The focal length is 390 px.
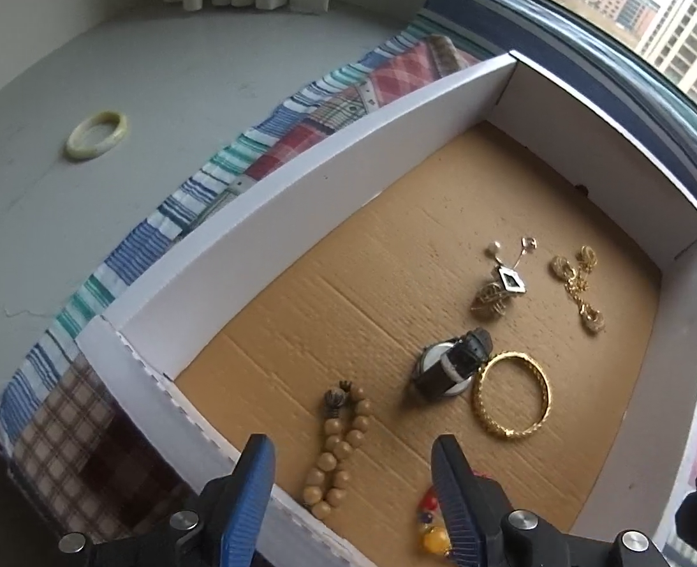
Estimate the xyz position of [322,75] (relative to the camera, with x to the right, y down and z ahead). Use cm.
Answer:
(-3.2, -26.7, 45.1)

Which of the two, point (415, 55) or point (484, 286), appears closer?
point (484, 286)

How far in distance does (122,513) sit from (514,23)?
72.1cm

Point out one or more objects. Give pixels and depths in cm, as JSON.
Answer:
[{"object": "grey ledge", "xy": [35, 189], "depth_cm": 32.0}, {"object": "brown cardboard floor", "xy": [375, 262], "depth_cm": 30.3}]

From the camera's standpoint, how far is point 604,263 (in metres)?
0.352

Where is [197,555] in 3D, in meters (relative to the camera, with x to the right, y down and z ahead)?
(-0.032, 0.055, 0.063)

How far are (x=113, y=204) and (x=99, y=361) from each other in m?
0.230

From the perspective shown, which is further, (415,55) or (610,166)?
(415,55)

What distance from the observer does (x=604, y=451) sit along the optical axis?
0.252m

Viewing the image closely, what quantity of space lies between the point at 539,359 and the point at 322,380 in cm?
17.2

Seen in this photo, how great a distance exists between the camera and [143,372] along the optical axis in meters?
0.147

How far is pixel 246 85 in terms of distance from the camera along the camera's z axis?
42.4 cm

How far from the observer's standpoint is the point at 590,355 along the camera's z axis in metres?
0.293

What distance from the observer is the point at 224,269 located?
0.211 metres

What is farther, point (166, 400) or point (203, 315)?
point (203, 315)

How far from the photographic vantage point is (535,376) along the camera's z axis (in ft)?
0.899

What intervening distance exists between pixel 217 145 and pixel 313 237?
16.7cm

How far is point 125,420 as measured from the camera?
0.723ft
